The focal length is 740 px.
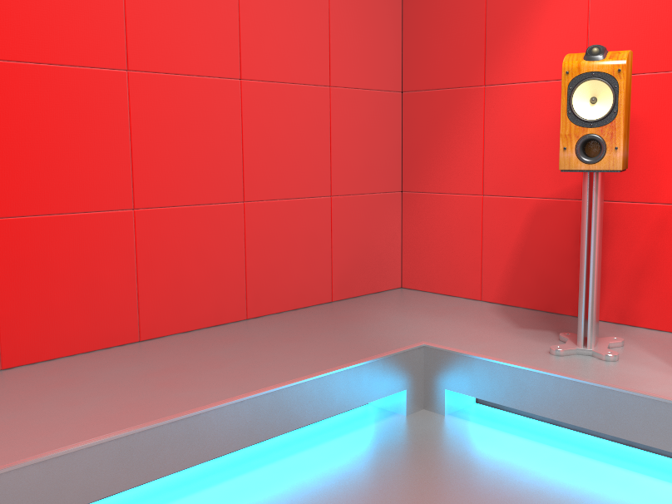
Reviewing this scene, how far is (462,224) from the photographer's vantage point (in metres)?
3.51

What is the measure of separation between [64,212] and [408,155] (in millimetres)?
1767

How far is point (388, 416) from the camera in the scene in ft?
8.82

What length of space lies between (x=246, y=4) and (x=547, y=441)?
2.03 m

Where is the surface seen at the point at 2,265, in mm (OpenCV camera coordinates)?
(-1085, 44, 2435)

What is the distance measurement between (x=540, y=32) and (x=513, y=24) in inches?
5.6

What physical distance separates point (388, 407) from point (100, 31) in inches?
66.6

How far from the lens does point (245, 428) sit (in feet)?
7.13

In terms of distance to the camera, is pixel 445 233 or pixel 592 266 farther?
pixel 445 233

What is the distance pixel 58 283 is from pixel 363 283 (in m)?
1.52

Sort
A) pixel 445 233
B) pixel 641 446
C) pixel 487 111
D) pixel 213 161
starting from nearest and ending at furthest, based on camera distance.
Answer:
1. pixel 641 446
2. pixel 213 161
3. pixel 487 111
4. pixel 445 233

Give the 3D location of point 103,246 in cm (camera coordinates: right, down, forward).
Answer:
(-83, -2, 267)

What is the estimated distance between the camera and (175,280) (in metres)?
2.89

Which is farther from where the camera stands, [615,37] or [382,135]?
[382,135]

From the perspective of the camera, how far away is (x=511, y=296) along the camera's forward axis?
11.0 ft

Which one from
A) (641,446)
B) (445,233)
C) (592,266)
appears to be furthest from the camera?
(445,233)

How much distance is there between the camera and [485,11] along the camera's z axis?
330 cm

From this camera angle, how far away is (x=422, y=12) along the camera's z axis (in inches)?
140

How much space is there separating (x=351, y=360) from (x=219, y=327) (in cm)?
73

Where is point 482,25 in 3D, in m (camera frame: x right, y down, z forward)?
(0.66, -1.03, 3.31)

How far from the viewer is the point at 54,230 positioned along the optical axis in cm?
254

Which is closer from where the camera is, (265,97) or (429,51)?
(265,97)

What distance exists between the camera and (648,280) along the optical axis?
2.88 metres
